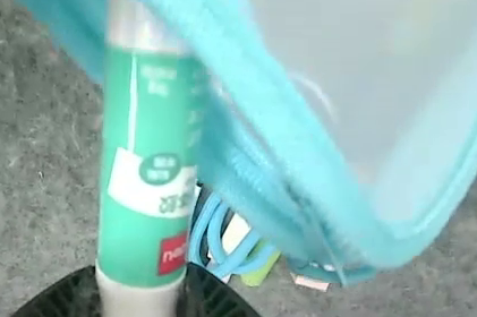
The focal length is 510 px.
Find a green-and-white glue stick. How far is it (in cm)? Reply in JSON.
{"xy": [154, 85], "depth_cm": 9.9}
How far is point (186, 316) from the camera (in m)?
0.12
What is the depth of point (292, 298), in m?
0.25
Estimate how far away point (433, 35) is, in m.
0.21
